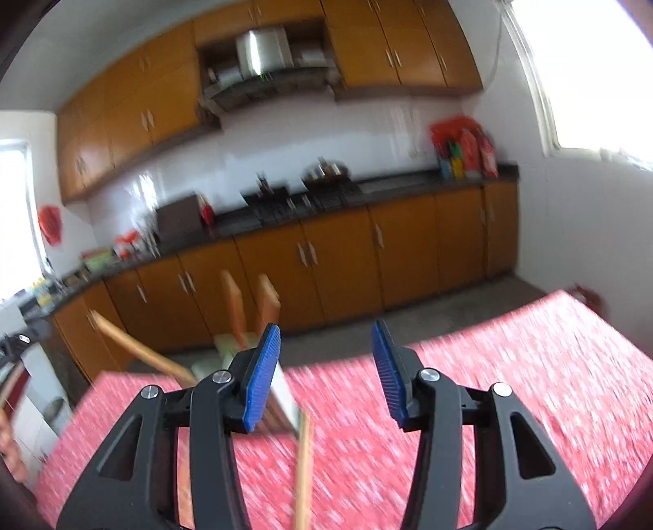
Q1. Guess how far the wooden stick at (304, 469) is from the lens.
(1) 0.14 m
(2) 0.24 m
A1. (2)

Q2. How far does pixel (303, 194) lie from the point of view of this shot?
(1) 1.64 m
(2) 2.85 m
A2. (1)

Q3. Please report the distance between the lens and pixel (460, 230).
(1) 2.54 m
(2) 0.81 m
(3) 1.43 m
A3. (3)

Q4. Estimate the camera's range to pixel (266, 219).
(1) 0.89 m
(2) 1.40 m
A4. (2)

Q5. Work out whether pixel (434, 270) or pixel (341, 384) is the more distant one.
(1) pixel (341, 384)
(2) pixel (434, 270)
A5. (2)

